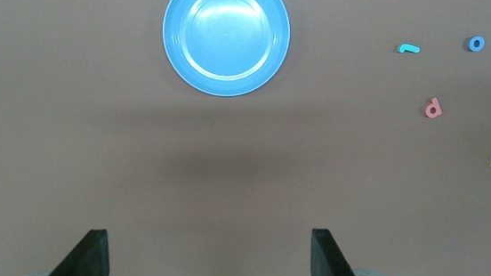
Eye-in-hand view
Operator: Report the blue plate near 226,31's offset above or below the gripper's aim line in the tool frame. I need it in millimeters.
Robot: up by 147 millimeters
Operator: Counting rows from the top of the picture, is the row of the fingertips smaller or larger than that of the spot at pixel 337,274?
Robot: smaller
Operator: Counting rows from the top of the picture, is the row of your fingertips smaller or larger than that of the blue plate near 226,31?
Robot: larger
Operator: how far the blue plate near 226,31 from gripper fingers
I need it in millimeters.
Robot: approximately 428 millimeters
